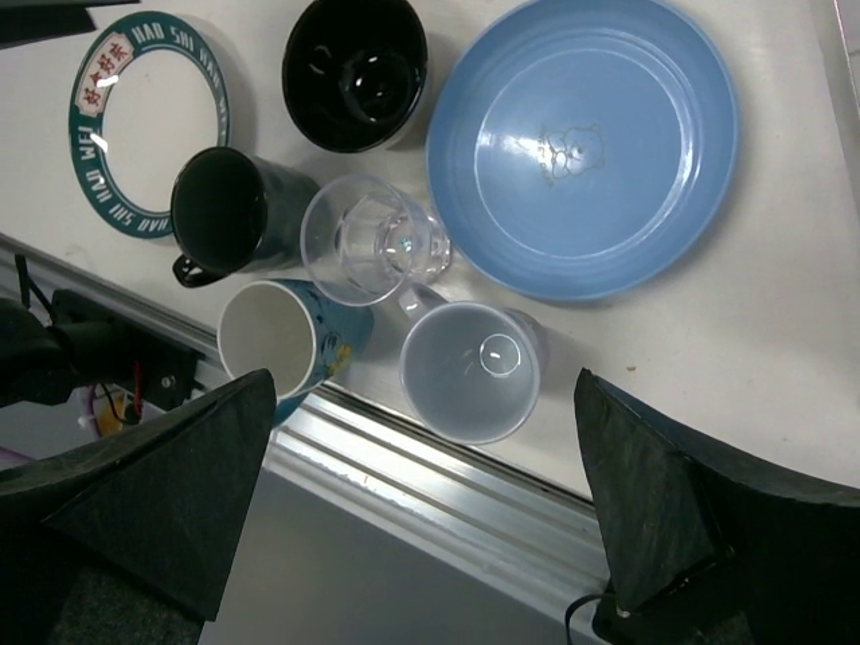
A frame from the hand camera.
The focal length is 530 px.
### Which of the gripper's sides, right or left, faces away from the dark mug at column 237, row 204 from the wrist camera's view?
right

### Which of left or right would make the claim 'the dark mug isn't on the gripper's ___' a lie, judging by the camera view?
left

